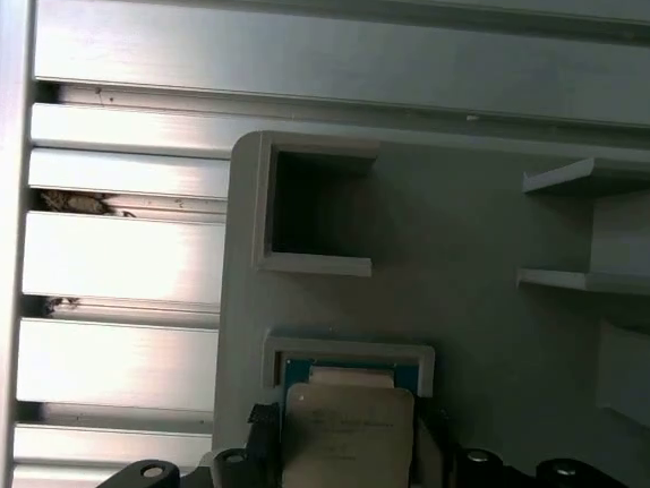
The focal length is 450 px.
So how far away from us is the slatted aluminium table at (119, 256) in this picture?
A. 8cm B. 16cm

B

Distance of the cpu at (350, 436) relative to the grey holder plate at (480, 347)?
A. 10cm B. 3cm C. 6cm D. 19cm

C

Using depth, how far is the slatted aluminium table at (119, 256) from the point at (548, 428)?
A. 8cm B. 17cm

B

